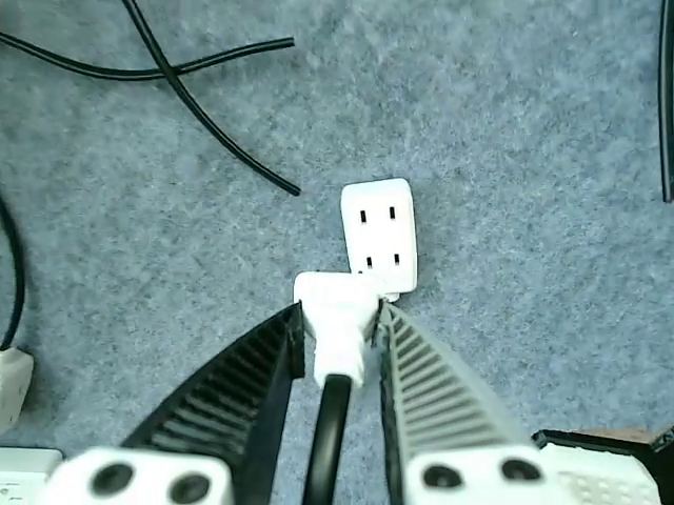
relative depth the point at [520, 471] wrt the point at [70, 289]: -0.170 m
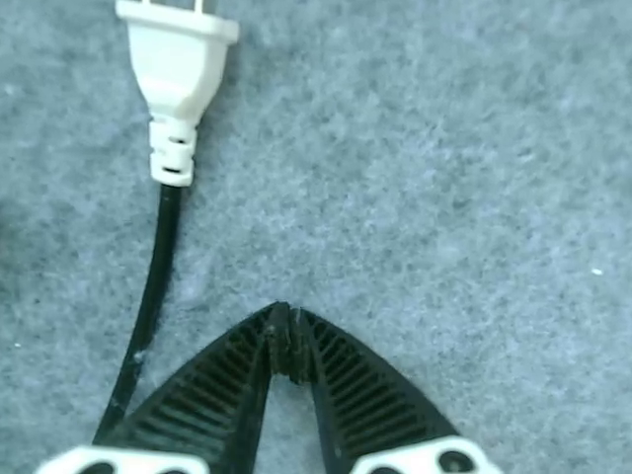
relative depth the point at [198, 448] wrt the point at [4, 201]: -0.045 m
